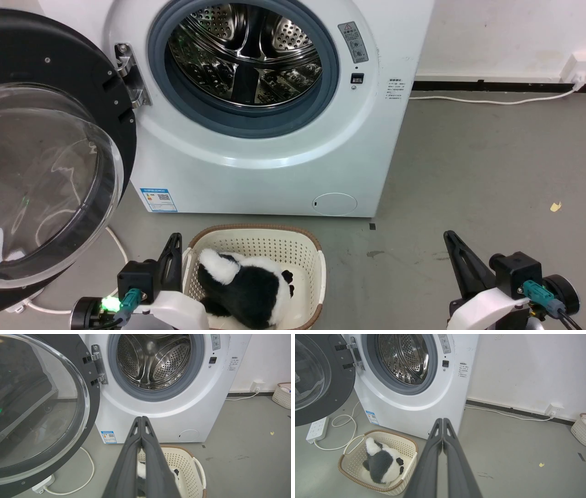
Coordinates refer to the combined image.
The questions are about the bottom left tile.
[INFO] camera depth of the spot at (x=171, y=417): 53.1 centimeters
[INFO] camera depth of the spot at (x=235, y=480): 51.0 centimeters
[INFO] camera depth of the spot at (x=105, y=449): 68.2 centimeters
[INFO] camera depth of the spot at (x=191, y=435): 61.6 centimeters
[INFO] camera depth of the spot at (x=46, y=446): 30.6 centimeters
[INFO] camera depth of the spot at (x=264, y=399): 100.1 centimeters
